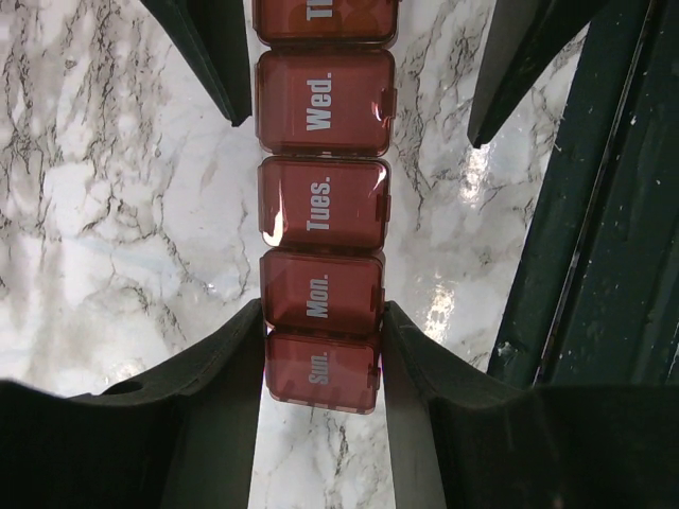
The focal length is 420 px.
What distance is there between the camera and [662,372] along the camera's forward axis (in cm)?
23.3

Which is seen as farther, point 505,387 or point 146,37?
point 146,37

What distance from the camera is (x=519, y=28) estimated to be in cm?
9.1

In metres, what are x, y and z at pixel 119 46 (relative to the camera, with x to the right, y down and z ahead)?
(-0.125, -0.120, 0.231)

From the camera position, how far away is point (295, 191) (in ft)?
0.402

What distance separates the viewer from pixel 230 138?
0.763 ft

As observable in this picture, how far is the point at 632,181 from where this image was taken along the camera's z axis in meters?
0.230

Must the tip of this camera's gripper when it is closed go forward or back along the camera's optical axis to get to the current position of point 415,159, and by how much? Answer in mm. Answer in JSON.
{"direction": "forward", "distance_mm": 82}

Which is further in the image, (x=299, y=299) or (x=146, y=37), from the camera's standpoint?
(x=146, y=37)

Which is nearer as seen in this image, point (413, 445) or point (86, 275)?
point (413, 445)

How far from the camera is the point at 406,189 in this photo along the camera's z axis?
23.2 centimetres

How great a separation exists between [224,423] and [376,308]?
0.057 m

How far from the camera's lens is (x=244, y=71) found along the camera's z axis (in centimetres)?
12.6

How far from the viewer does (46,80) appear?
0.233 metres

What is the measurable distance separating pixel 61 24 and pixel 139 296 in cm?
15.9

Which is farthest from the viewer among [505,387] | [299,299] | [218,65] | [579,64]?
[579,64]

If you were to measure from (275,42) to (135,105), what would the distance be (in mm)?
157

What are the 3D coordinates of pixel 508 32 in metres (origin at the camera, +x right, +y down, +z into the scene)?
(0.040, -0.054, 0.098)

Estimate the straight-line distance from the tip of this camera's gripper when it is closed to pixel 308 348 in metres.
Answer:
0.017

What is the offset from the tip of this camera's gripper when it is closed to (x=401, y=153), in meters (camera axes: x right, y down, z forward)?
(0.039, -0.078, 0.081)

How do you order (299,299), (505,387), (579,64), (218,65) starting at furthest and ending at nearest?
(579,64)
(299,299)
(218,65)
(505,387)

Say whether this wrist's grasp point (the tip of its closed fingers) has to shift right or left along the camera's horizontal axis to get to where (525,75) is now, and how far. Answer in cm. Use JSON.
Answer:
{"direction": "right", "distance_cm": 4.9}

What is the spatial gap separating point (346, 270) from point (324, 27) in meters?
0.067

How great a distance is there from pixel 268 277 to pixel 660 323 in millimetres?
228

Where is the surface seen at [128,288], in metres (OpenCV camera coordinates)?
(-0.124, 0.017, 0.239)

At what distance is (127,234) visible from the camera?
0.237 metres

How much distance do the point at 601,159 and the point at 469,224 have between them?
0.082 meters
